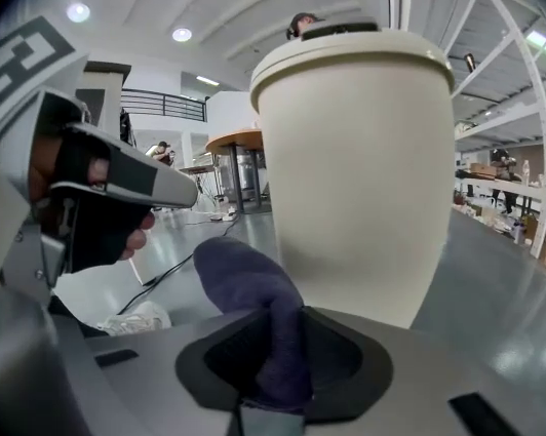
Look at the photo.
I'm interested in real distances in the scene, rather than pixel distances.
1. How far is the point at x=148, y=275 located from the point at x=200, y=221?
Straight line: 1.13 m.
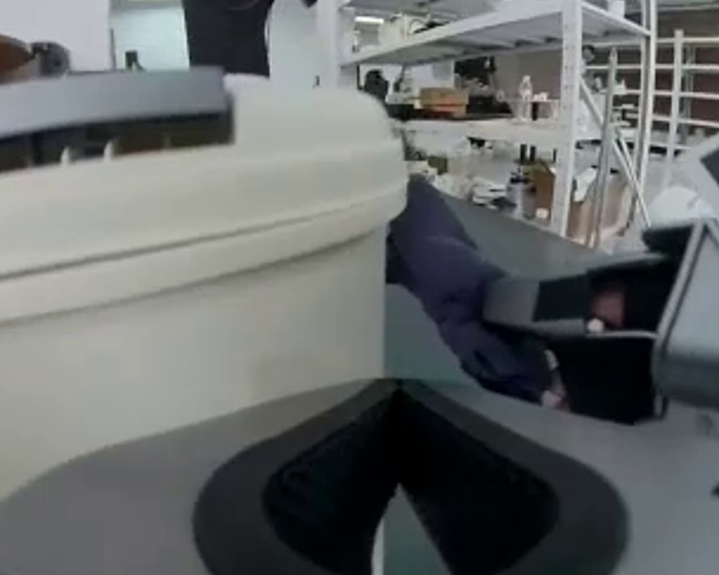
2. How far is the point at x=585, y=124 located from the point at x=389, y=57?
Straight line: 1.42 m.
